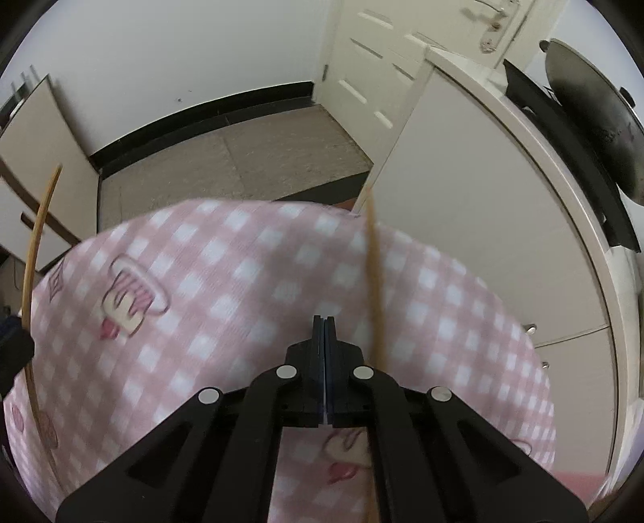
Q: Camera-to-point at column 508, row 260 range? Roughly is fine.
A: about 24 cm
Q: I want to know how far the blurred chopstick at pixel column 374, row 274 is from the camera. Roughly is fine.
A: about 14 cm
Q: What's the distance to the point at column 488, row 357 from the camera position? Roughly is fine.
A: about 13 cm
